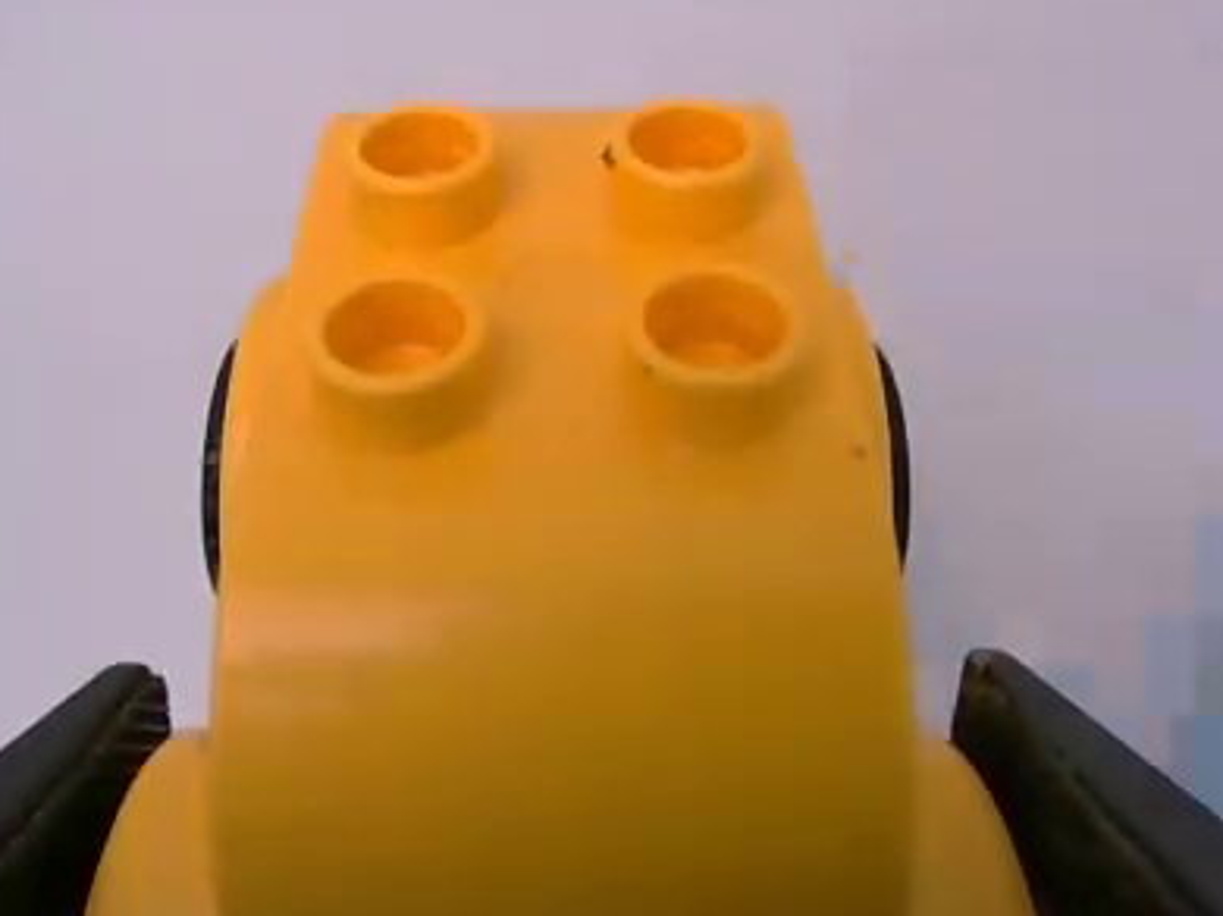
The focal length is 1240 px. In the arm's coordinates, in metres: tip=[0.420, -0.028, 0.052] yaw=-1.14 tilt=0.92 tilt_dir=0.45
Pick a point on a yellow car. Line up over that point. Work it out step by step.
Yellow car: pixel (559, 610)
Spot straight below the gripper: (555, 729)
Offset right in the image ≈ 0.001 m
Offset up in the image ≈ 0.002 m
Image right, in the arm's axes = (cos(yaw), sin(yaw)) = (cos(-1.14), sin(-1.14)) = (0.418, -0.909)
Image up, in the arm's axes = (-sin(yaw), cos(yaw)) = (0.909, 0.418)
Move = offset right × image right + offset up × image up = 0.001 × (0.418, -0.909) + 0.002 × (0.909, 0.418) = (0.002, 0.000) m
New position = tip + move = (0.420, -0.028) + (0.002, 0.000) = (0.422, -0.028) m
Distance to move = √(0.002² + 0.000²) = 0.002 m
Lined up to begin with (within 0.02 m)? 0.002 < 0.02, so yes
